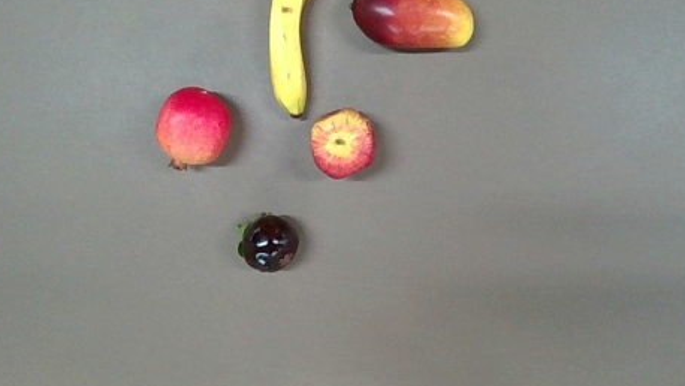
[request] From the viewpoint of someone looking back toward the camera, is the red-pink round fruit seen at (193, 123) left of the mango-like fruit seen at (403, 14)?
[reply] no
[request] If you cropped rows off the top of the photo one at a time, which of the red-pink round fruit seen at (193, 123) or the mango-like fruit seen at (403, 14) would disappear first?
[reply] the mango-like fruit
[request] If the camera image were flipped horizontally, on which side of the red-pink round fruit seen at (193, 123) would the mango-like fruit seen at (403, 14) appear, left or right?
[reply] left
